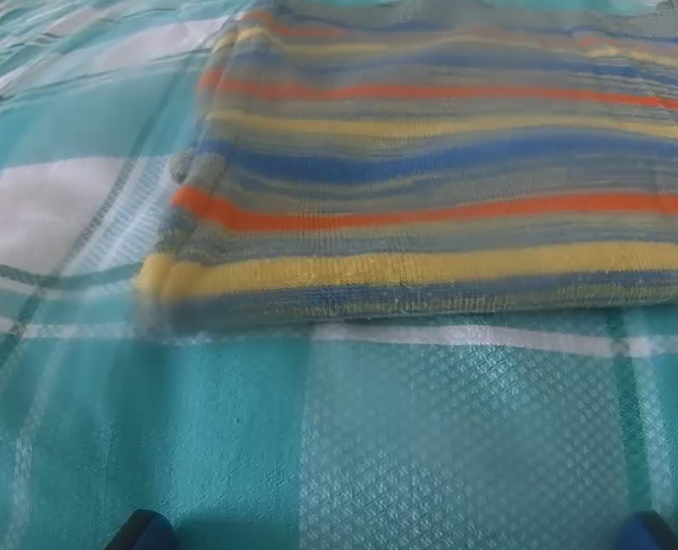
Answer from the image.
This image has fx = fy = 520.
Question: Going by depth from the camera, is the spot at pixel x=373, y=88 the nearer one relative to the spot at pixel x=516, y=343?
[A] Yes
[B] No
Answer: [B]

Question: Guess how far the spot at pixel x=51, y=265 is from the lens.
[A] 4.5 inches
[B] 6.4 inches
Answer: [B]

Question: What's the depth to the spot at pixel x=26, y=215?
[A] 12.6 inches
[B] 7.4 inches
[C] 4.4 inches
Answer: [B]

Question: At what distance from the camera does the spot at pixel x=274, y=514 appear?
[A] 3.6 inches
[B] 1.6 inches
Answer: [A]

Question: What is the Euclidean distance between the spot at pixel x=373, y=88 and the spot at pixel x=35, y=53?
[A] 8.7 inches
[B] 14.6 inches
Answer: [B]

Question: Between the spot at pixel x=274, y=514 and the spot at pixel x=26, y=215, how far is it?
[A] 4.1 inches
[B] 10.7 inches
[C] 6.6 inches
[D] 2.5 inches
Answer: [C]

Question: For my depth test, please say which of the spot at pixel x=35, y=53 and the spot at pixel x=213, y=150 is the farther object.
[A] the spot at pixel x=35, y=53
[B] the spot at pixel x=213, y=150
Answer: [A]

